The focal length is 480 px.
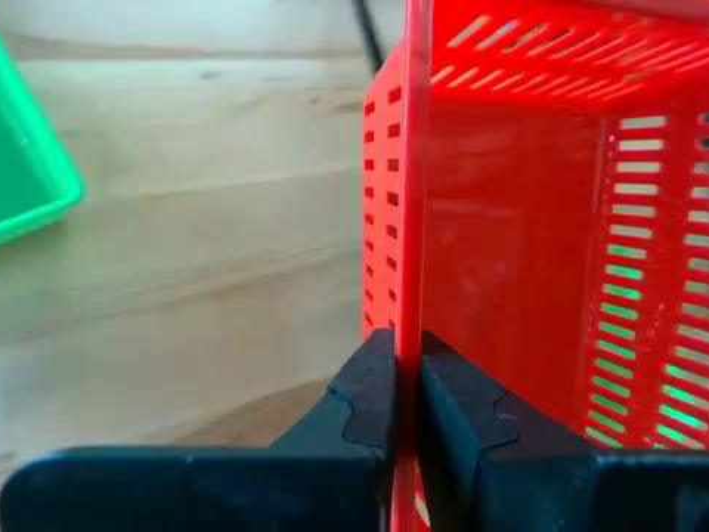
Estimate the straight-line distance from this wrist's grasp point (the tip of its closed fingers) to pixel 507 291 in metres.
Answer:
0.09

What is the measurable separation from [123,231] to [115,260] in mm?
18

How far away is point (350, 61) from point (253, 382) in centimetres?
24.7

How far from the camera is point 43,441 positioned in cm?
24.7

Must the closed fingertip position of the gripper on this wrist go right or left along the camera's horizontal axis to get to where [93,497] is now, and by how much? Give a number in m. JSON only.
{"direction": "left", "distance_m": 0.032}

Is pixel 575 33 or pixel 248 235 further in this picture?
pixel 248 235

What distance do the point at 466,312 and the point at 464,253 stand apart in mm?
23

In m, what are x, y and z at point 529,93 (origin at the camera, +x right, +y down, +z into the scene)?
(0.063, -0.062, 0.170)

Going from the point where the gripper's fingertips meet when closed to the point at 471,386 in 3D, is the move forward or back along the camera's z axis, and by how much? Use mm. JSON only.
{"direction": "back", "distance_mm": 33}

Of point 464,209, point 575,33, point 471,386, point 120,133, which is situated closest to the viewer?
point 471,386

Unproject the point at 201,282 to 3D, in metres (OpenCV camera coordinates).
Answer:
(-0.092, 0.010, 0.292)

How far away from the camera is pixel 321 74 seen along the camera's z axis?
35.5 centimetres

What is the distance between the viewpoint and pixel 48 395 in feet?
0.83

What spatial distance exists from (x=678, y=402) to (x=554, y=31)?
129 millimetres

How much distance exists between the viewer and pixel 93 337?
26.5 cm

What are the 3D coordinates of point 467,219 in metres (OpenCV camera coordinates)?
(0.043, -0.018, 0.180)

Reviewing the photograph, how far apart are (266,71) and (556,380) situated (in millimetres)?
275

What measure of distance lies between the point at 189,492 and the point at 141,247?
27.5 cm

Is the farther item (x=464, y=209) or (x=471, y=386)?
(x=464, y=209)

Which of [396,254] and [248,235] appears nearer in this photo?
[396,254]

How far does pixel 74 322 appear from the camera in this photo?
263 mm

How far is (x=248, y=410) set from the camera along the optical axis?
28.7 cm

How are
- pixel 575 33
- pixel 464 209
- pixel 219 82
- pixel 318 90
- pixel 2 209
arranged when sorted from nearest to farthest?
pixel 575 33
pixel 464 209
pixel 2 209
pixel 219 82
pixel 318 90

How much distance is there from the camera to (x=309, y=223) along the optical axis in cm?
32.7

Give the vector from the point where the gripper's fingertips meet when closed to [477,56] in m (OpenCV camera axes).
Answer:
(0.025, -0.084, 0.037)

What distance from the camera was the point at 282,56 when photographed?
34.6cm

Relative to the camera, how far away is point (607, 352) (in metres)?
0.18
